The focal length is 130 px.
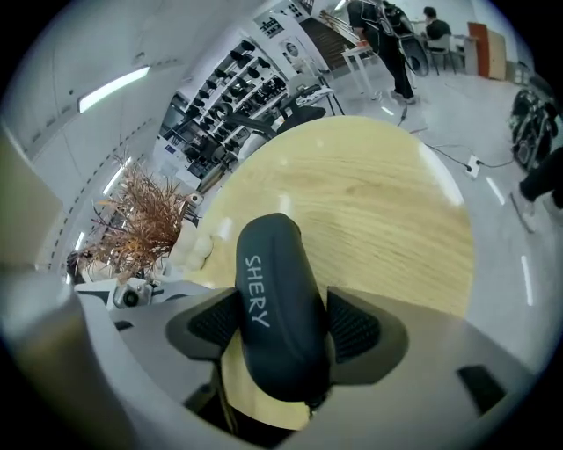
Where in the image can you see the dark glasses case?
(268,255)

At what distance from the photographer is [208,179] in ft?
14.076

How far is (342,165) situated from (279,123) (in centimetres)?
238.6

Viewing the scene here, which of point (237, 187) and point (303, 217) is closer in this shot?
point (303, 217)

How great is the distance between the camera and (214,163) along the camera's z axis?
10.637 feet

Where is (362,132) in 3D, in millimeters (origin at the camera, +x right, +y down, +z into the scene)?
(130, -142, 167)

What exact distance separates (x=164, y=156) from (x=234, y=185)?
235.51 inches

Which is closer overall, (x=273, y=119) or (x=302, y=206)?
(x=302, y=206)

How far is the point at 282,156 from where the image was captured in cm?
27.8

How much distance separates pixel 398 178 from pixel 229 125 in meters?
3.320

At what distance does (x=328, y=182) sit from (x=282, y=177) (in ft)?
0.314

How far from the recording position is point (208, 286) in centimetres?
23.0

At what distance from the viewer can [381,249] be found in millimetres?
99

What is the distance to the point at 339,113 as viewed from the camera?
1.519 m

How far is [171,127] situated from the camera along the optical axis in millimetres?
4018

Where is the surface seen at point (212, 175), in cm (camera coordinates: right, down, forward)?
(-236.0, -159.5, 414.7)

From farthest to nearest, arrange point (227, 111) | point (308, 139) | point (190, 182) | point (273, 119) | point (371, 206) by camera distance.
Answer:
point (190, 182) > point (273, 119) > point (227, 111) > point (308, 139) > point (371, 206)

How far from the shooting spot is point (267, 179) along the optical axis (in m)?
0.267
